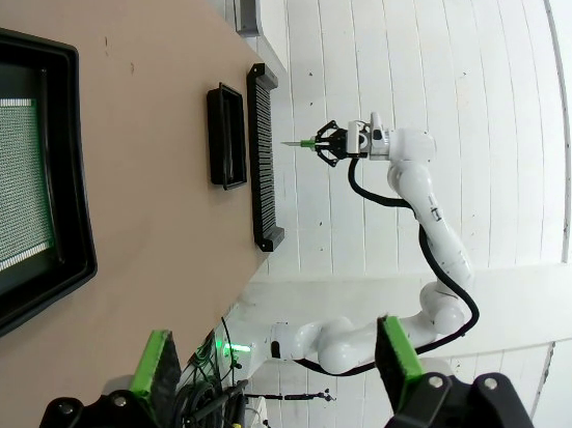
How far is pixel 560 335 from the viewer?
184.9 cm

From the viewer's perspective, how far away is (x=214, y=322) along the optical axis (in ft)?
2.07

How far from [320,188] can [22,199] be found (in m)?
1.88

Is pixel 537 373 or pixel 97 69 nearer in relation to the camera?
pixel 97 69

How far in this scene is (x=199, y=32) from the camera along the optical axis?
1.883ft

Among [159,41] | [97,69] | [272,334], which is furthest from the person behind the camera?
[272,334]

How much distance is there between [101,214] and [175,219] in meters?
0.17

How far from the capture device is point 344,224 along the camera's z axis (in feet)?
6.79

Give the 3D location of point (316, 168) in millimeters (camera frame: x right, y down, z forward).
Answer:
(166, -252, 2056)

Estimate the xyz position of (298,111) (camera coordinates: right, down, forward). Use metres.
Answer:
(0.070, -0.578, 2.058)

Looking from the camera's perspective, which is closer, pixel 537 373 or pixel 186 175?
pixel 186 175

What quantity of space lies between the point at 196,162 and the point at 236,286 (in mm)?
304

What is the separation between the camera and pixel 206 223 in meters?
0.61

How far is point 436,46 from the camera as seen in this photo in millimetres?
1879

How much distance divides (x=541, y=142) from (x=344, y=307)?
153.4 centimetres

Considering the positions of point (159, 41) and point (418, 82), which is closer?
point (159, 41)

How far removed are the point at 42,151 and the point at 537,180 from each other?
231.0 cm

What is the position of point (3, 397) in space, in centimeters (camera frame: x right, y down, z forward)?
(-19.8, 12.9, 18.6)

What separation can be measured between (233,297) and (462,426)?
0.68m

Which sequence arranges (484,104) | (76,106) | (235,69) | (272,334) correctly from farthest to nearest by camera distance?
(484,104) → (272,334) → (235,69) → (76,106)

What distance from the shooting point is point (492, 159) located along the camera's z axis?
189.3 cm

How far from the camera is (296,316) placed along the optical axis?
215.8cm

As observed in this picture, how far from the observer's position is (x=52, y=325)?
9.95 inches
